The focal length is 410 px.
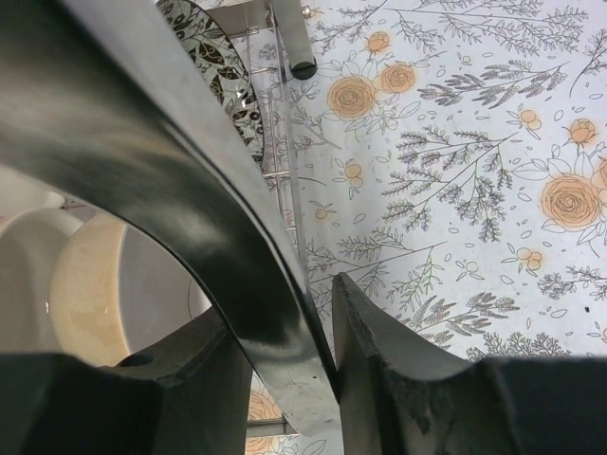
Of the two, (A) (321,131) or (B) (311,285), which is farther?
(A) (321,131)

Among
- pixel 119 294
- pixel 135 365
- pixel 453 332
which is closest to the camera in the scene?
pixel 135 365

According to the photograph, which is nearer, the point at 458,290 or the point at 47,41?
the point at 47,41

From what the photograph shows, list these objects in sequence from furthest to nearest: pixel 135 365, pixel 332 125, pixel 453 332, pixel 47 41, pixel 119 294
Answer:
pixel 332 125
pixel 453 332
pixel 119 294
pixel 135 365
pixel 47 41

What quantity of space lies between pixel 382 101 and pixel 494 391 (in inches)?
12.89

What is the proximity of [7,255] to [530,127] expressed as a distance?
1.145ft

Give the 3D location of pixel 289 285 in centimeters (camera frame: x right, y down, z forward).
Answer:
(-0.3, 1.2, 8.8)

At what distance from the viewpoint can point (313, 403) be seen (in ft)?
0.43

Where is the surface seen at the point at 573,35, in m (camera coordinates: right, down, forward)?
(0.212, -0.151, 0.325)

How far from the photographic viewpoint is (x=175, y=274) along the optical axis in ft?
0.70

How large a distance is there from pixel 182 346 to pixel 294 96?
0.30 m

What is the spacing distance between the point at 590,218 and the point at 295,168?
21.6 centimetres

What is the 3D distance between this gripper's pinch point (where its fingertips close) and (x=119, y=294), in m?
0.08

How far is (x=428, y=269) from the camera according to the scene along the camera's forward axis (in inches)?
11.70

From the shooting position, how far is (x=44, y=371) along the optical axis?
3.3cm

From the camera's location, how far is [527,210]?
29.7cm

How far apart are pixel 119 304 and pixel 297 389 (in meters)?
0.09

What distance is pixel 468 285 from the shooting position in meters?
0.29

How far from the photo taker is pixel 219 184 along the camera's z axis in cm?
6.8

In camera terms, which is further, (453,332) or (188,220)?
(453,332)

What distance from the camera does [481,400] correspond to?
0.03 m

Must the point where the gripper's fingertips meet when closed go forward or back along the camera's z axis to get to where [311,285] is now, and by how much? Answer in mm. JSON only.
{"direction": "forward", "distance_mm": 157}

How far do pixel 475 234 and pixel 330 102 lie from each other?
155 millimetres

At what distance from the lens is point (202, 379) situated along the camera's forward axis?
0.06 meters

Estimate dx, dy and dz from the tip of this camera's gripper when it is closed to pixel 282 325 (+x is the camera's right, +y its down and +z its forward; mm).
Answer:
(-1, 3, -52)

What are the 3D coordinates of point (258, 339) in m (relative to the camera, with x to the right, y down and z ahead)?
(-0.011, 0.028, 0.102)

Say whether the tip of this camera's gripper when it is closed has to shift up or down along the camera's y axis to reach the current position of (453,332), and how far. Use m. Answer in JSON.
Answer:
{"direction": "down", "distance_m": 0.053}
